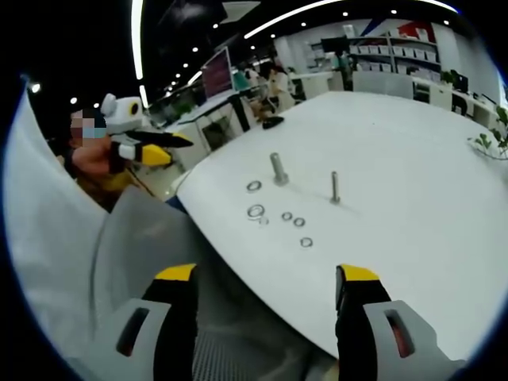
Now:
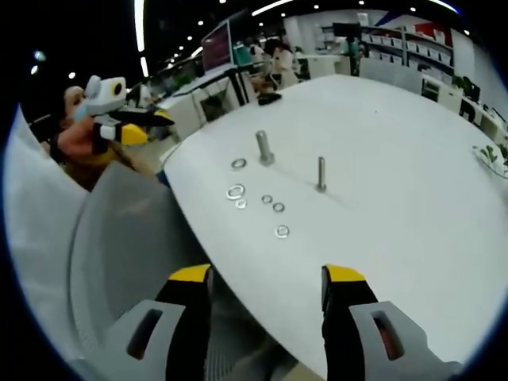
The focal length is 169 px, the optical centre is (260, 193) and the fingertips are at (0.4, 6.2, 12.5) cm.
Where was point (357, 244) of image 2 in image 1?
[374, 246]
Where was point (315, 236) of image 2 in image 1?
[336, 243]
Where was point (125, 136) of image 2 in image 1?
[145, 156]
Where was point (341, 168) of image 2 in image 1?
[351, 181]
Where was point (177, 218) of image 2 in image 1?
[197, 241]
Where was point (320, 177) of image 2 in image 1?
[334, 190]
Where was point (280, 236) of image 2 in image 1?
[304, 247]
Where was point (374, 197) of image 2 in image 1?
[383, 203]
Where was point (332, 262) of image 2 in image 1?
[347, 263]
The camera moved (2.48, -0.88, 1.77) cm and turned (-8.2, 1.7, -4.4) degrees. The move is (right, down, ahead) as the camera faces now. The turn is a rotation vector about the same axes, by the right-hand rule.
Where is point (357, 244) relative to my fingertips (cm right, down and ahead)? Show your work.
Match in image 1: (374, 246)
Lens distortion: too large to triangulate
Estimated depth ≈ 18.2 cm
Right of the camera ≈ 12.4 cm
Down from the camera ≈ 6.4 cm
From the fingertips = (right, down, depth) - fingertips = (12.4, 6.4, 18.2) - (0.4, 6.2, 12.5) = (12.0, 0.2, 5.7) cm
Would closing now pinch that exact spot? no
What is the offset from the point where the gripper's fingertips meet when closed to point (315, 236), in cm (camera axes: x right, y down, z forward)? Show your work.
Match in image 1: (336, 243)
Lens distortion: too large to triangulate
Estimated depth ≈ 20.8 cm
Right of the camera ≈ 7.3 cm
Down from the camera ≈ 5.6 cm
From the fingertips = (right, down, depth) - fingertips = (7.3, 5.6, 20.8) - (0.4, 6.2, 12.5) = (6.9, -0.6, 8.3) cm
Would closing now pinch that exact spot? no
